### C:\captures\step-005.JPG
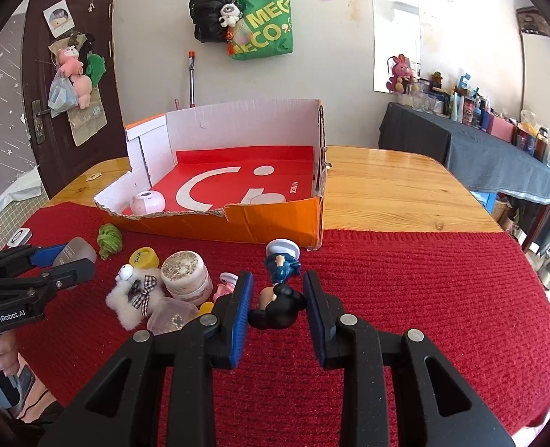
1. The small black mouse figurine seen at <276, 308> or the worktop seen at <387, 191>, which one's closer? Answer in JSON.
{"estimate": "small black mouse figurine"}
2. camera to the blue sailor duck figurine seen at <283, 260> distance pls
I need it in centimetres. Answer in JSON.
{"estimate_cm": 12.2}
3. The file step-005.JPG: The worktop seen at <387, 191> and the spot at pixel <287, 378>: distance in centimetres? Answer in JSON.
{"estimate_cm": 27.4}
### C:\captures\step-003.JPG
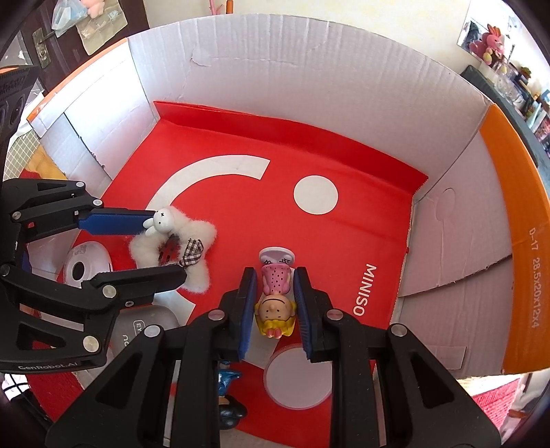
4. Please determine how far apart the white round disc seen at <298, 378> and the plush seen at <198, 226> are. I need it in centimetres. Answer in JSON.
{"estimate_cm": 10.6}
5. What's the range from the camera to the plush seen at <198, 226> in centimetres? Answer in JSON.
{"estimate_cm": 12.8}
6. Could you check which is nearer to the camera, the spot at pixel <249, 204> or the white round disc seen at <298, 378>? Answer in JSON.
{"estimate": "white round disc seen at <298, 378>"}
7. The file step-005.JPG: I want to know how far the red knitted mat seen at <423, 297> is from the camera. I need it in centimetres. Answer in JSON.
{"estimate_cm": 14.5}
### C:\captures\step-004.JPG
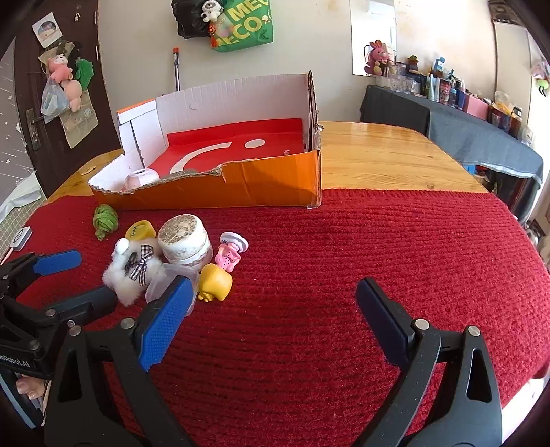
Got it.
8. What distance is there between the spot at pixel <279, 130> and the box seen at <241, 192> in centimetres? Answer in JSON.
{"estimate_cm": 20.8}
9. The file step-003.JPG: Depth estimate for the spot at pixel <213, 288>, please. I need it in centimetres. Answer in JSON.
{"estimate_cm": 12.3}
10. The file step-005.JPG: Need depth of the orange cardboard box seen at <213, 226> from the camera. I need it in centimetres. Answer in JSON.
{"estimate_cm": 18.6}
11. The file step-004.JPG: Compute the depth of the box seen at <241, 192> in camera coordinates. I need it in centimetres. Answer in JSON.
{"estimate_cm": 17.4}
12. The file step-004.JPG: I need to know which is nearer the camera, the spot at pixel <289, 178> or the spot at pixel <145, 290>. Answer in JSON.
{"estimate": "spot at pixel <145, 290>"}
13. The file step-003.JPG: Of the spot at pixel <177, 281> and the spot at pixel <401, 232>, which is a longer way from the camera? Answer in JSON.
{"estimate": "spot at pixel <401, 232>"}
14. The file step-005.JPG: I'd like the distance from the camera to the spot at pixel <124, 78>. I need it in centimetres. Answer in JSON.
{"estimate_cm": 109.3}
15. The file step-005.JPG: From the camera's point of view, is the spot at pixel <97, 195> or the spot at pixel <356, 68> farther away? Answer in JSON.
{"estimate": "spot at pixel <356, 68>"}
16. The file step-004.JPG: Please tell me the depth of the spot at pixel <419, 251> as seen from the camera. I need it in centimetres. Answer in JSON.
{"estimate_cm": 13.6}
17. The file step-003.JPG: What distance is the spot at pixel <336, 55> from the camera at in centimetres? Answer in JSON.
{"estimate_cm": 9.0}
